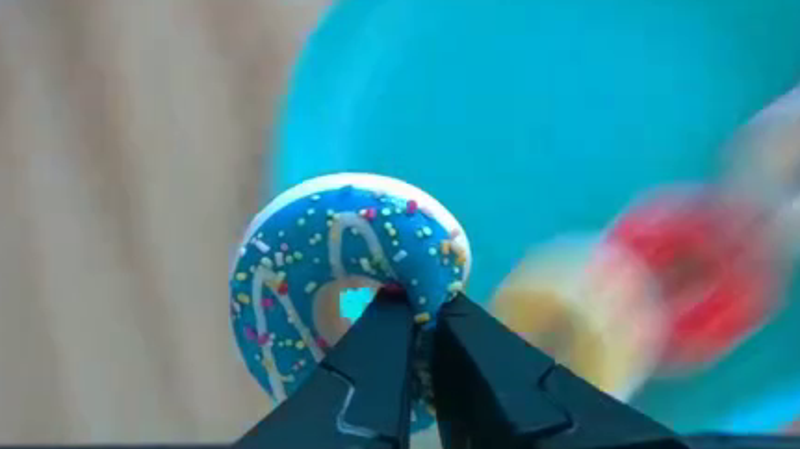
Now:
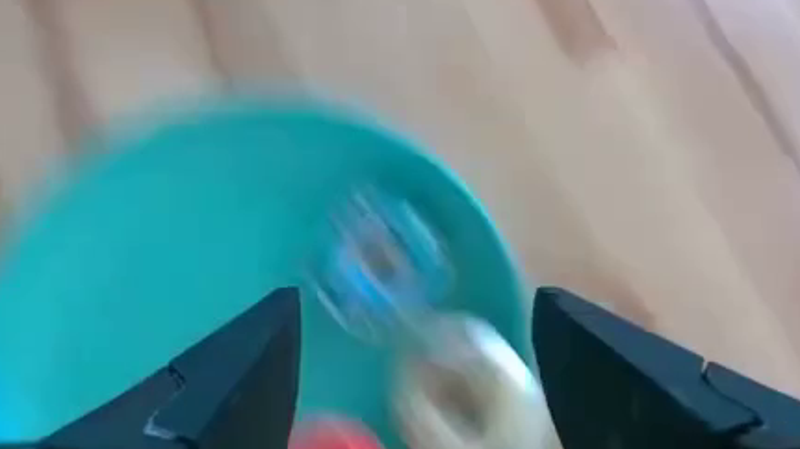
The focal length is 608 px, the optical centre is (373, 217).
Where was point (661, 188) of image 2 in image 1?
out of view
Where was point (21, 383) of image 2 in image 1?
[333, 128]
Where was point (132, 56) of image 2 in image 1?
out of view
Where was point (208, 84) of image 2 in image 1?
out of view
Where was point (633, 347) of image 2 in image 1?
on the gripper
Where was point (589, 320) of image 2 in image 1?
on the gripper
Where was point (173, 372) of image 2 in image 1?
on the gripper
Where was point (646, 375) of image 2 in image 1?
on the gripper
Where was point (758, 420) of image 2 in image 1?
on the gripper
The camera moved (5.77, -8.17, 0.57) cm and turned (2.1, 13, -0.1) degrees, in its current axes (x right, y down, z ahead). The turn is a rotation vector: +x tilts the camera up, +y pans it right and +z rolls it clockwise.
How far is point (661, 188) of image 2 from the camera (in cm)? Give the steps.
Same point in image 1: out of view, so can't triangulate
Depth: about 24.0 cm
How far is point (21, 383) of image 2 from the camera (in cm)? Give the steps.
Same point in image 1: (333, 128)
Lens distortion: small
Without the rotation = (333, 128) rotated by (-2.1, -13, 0.1) degrees = (191, 147)
Shift in y = 147 - 383 = -236 px
Pixels from centre = 147 - 217 = -70 px
Depth = (focal length * move down - pixels from centre * move ahead) / shift = (608 * (-8.17) - (-70) * 0.57) / (-236) = (-4967.36 - (-39.9)) / (-236) = -4927.46 / (-236) = 20.9 cm
